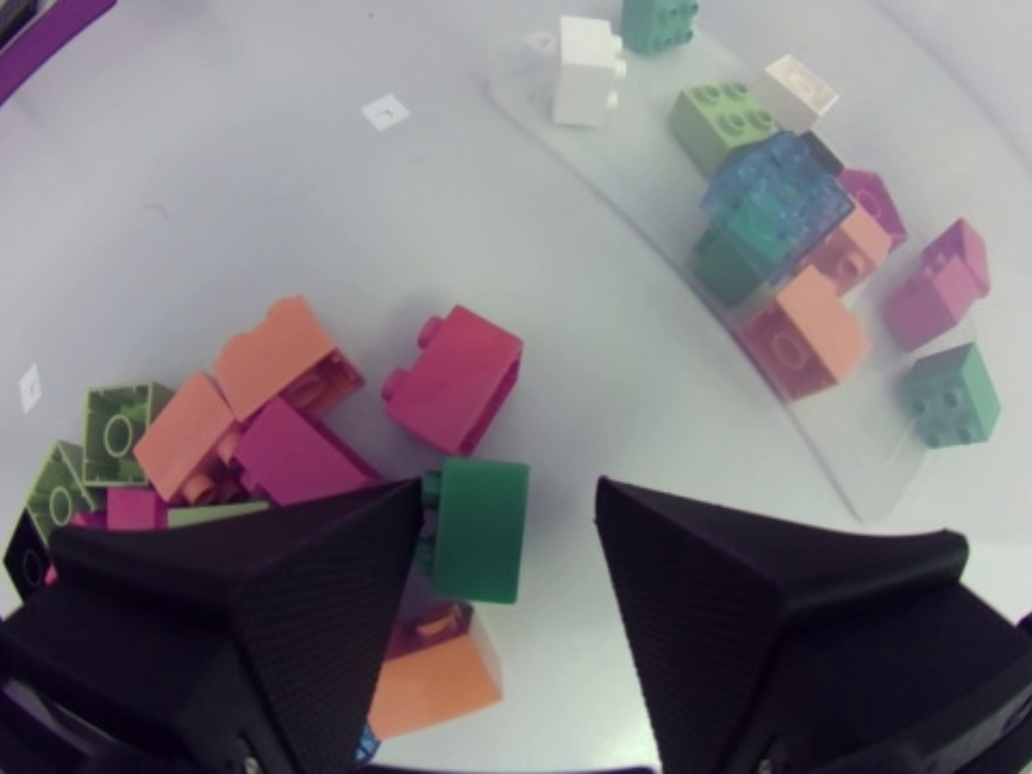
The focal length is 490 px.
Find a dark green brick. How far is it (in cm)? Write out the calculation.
Pixel: (478, 527)
Opposite edges: (436, 526), (522, 534)
Apparent size = sqrt((522 - 436)**2 + (534 - 526)**2) = 86 px
Real size ~ 1.9 cm
Depth = focal length * real size / apparent size = 490 * 1.9 / 86 = 10.8 cm
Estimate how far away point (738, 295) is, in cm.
13.4
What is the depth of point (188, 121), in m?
0.175
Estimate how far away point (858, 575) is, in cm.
4.6
